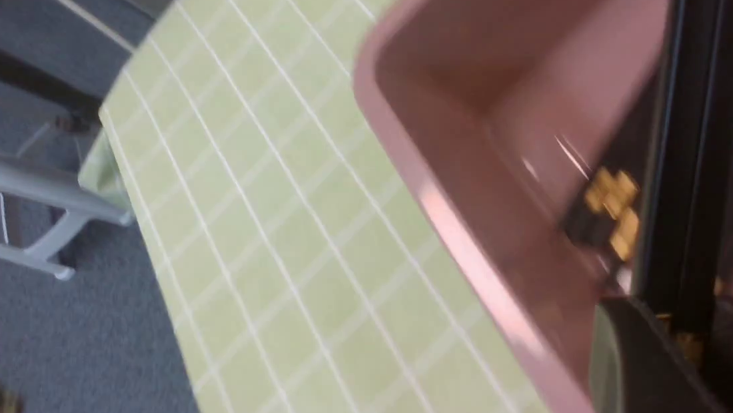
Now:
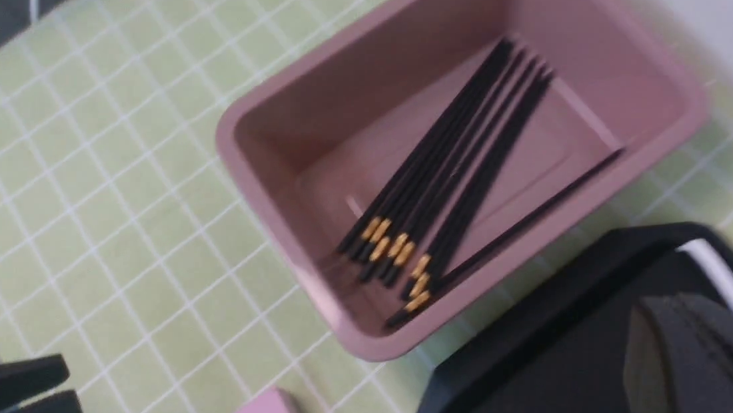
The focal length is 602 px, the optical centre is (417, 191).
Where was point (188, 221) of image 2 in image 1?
[357, 194]
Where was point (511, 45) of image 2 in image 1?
out of view
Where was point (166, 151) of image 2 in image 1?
[328, 107]
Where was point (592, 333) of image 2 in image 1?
out of view
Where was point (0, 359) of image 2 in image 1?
[186, 365]
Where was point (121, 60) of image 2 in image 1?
[274, 2]
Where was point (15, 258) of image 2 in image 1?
[193, 249]
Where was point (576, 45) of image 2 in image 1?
out of view
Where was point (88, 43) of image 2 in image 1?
out of view
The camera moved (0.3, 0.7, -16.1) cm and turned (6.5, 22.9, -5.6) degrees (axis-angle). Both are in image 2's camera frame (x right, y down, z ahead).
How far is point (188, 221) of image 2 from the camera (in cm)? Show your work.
In image 1: (357, 194)
Lens distortion: small
Without the rotation = (357, 194) rotated by (-6.5, -22.9, 5.6) degrees = (84, 249)
Disparity in x = 84 - 188 = -104 px
Pixels from centre = 84 - 417 = -333 px
Depth = (focal length * move right - pixels from centre * move ahead) / disparity = (602 * 0.3 - (-333) * (-16.1)) / (-104) = (180.6 - 5361.3) / (-104) = -5180.7 / (-104) = 49.8 cm
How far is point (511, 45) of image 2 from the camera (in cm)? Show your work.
In image 1: out of view, so can't triangulate
Depth ≈ 52.1 cm
